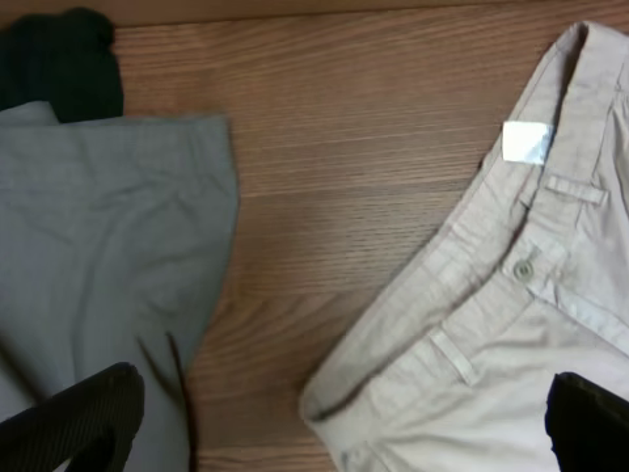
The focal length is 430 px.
Point (285, 413) is how far from the camera? Roughly is fine.
=> about 0.37 m
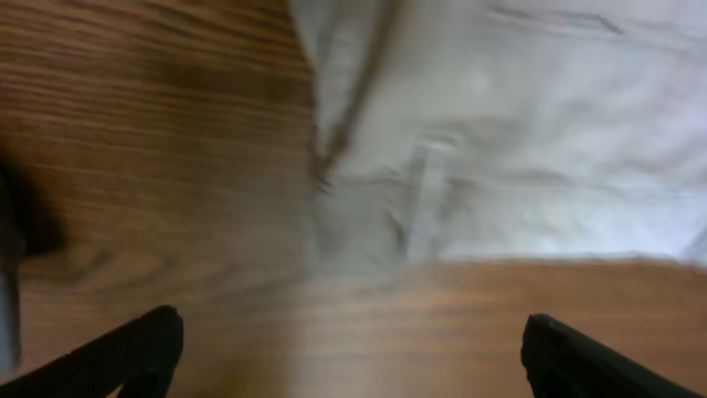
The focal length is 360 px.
Point (115, 311) is how far from the camera? Roughly is fine.
=> about 0.18 m
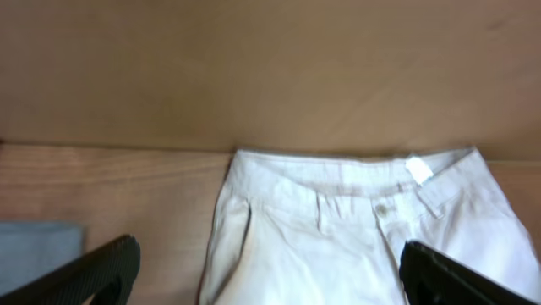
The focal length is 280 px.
Point (329, 172) is how far from the camera? Roughly is fine.
=> about 0.40 m
